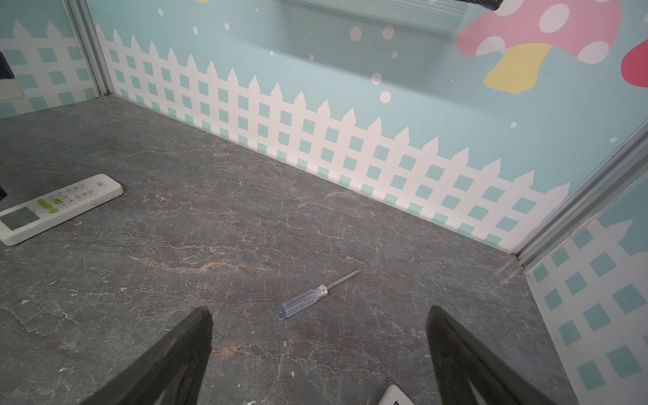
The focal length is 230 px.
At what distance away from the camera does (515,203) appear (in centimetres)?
46.4

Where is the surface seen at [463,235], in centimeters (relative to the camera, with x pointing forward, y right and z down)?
(53.7, 34.3, 9.3)

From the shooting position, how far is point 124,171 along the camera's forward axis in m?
0.436

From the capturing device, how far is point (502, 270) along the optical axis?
1.430 feet

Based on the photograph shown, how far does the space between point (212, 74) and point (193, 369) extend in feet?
2.063

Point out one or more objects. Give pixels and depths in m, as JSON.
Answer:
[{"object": "screwdriver", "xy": [301, 301], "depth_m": 0.305}]

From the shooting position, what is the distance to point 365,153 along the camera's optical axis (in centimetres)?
52.5

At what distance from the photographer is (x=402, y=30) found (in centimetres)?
39.7

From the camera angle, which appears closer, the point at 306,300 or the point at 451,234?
the point at 306,300

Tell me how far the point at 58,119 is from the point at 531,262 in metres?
1.087

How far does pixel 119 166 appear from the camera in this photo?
1.459 ft

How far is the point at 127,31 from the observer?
591mm

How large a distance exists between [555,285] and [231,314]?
57.3 cm

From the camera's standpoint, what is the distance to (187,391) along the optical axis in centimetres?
7.9

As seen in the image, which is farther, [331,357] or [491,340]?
[491,340]

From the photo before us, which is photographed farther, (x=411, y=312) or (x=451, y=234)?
(x=451, y=234)

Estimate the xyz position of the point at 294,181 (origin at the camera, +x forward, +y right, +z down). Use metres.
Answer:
(0.518, -0.055, -0.027)

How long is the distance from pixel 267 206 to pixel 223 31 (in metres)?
0.385
